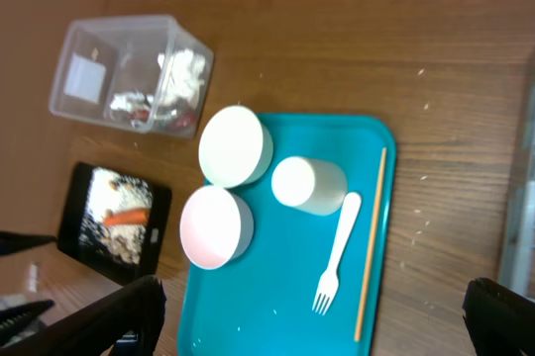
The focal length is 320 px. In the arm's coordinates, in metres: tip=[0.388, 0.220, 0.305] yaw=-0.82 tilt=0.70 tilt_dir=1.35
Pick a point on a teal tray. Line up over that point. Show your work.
Teal tray: pixel (250, 316)
Going straight down, the gripper lands at: (430, 240)
Error right in the picture ~ -0.251 m
Error up in the picture ~ -0.119 m
Picture right, in the arm's axes = (cos(yaw), sin(yaw)) = (cos(-0.82), sin(-0.82)) = (0.682, -0.731)
Picture up, in the arm's axes = (-sin(yaw), cos(yaw)) = (0.731, 0.682)
Move = error right * picture right + error up * picture up = -0.251 * (0.682, -0.731) + (-0.119) * (0.731, 0.682) = (-0.258, 0.102) m
Target = tip + move = (0.388, 0.220) + (-0.258, 0.102) = (0.130, 0.322) m
Length of the move = sqrt((-0.258)**2 + 0.102**2) = 0.277 m
Already lined up (within 0.02 m)? 0.277 >= 0.02, so no
